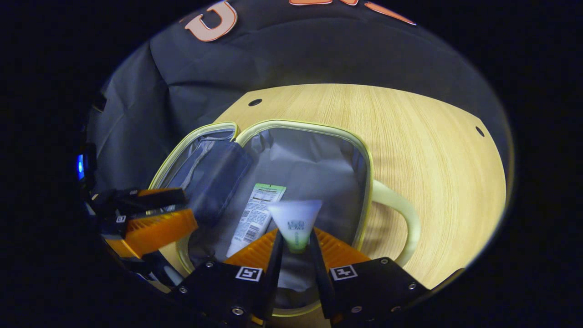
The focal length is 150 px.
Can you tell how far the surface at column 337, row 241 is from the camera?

4.3in

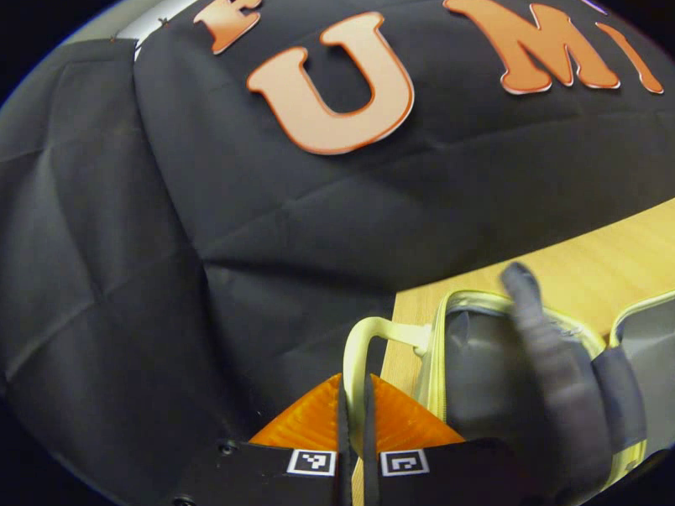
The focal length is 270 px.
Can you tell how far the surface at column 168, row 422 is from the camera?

14.4in

